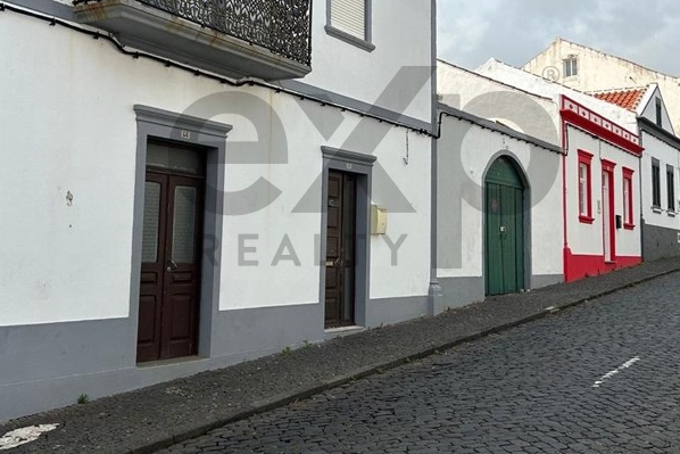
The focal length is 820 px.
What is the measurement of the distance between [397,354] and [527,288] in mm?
8052

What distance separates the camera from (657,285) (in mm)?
18678

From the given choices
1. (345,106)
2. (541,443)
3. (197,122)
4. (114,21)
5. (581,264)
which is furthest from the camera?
(581,264)

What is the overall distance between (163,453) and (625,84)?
88.9 ft

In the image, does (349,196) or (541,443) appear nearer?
(541,443)

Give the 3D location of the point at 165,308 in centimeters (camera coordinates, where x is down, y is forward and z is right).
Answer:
(87, 897, -187)

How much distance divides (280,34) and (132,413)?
4378 millimetres

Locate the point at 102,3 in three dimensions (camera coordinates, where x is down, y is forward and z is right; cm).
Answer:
(-198, 725, -211)

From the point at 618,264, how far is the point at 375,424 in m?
17.3

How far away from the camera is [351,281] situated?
12.1 meters

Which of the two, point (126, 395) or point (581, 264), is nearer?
point (126, 395)

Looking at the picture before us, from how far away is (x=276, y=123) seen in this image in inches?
397

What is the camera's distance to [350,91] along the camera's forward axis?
37.7 feet

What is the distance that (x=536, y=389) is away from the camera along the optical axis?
8046mm

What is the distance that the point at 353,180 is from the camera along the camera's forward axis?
1204 cm

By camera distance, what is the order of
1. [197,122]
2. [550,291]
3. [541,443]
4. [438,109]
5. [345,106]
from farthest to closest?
[550,291]
[438,109]
[345,106]
[197,122]
[541,443]

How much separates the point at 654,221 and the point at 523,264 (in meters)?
11.1

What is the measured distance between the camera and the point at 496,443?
6.20 metres

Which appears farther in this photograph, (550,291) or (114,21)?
(550,291)

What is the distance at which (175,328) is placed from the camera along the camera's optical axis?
9.10m

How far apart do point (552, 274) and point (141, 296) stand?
12.0 metres

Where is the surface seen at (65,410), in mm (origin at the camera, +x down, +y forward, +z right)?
(1596, 7434, -2406)

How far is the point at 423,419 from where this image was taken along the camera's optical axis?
7030 millimetres
